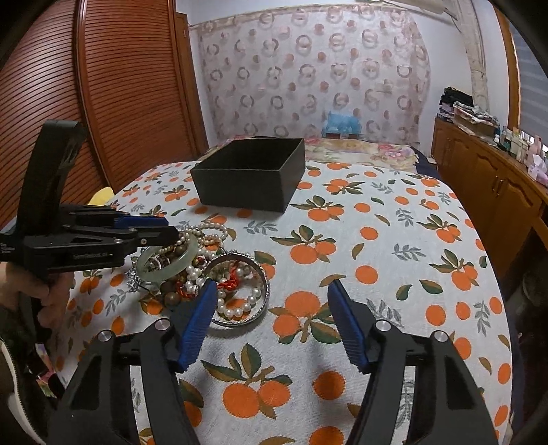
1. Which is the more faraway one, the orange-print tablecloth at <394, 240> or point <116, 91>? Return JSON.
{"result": "point <116, 91>"}
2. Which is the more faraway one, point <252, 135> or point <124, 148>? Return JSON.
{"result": "point <252, 135>"}
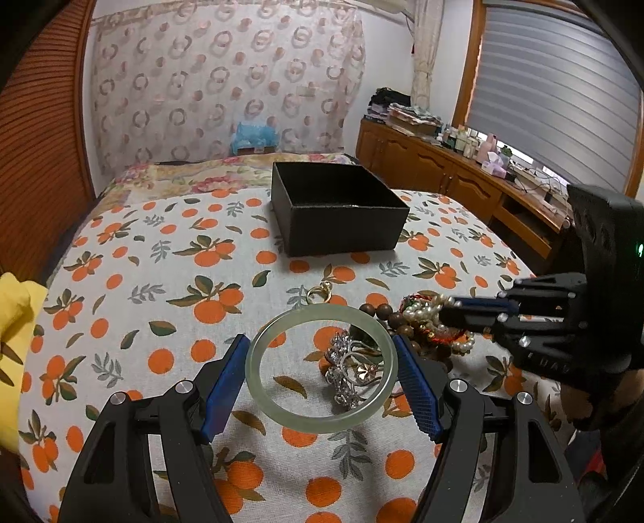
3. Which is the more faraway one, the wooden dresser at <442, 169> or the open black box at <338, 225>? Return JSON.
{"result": "wooden dresser"}
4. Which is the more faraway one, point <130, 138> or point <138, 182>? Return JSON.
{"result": "point <130, 138>"}
